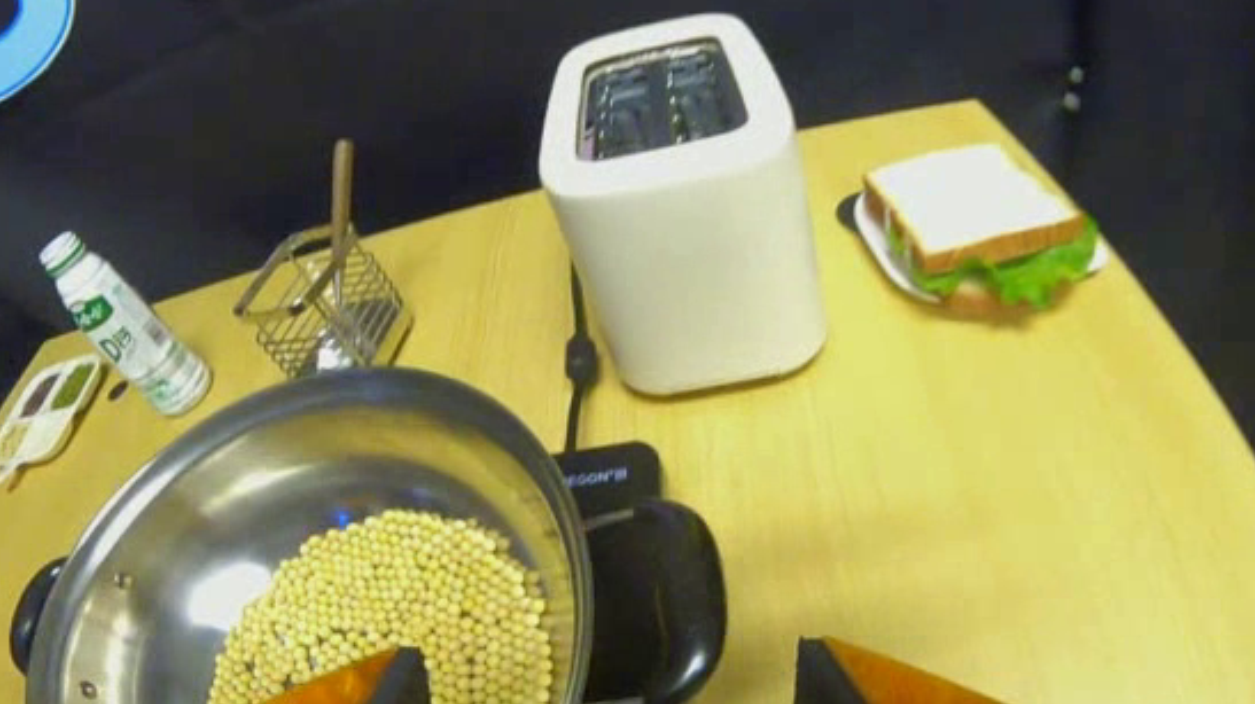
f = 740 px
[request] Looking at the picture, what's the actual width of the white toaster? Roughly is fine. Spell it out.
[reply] Twelve centimetres
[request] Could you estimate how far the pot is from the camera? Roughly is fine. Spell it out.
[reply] Twenty-nine centimetres
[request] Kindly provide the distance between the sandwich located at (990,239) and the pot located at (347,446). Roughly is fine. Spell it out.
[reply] Thirty-four centimetres
